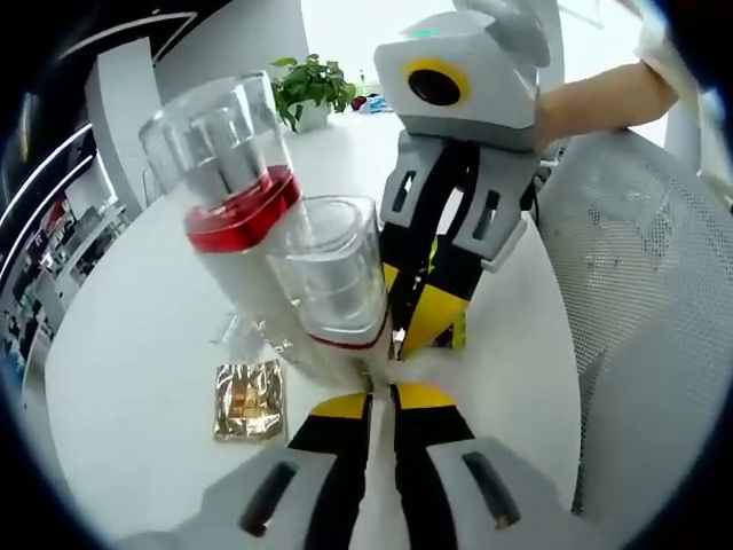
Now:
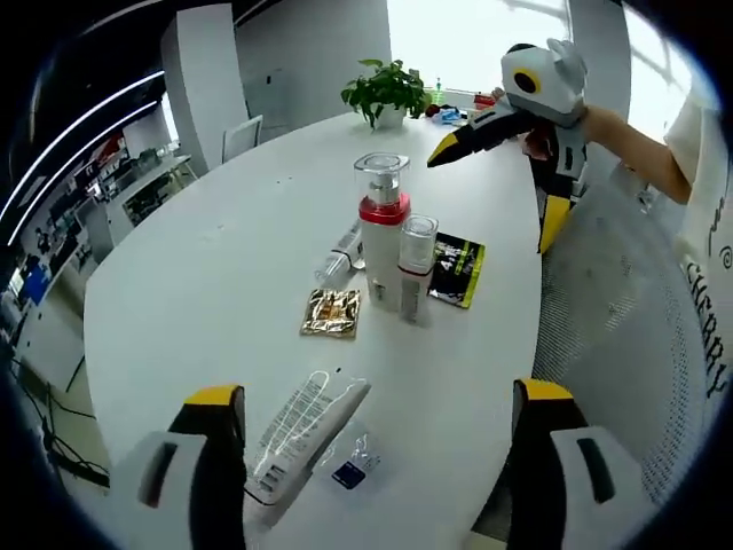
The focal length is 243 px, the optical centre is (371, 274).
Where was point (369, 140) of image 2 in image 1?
[290, 144]
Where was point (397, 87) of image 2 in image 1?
[314, 81]
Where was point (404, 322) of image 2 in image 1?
hidden
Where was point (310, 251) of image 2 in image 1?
[215, 302]
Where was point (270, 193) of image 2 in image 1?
[180, 230]
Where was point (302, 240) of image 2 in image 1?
[206, 286]
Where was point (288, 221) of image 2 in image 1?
[192, 264]
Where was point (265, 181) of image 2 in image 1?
[177, 218]
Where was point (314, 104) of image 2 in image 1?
hidden
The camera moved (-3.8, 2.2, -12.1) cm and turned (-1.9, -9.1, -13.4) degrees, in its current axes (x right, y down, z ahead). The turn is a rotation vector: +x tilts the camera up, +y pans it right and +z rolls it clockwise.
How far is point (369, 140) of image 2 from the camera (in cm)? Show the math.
Same point in image 1: (290, 144)
Lens distortion: too large to triangulate
Depth ≈ 78.5 cm
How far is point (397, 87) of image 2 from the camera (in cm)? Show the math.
Same point in image 1: (314, 81)
Lens distortion: too large to triangulate
Depth ≈ 75.0 cm
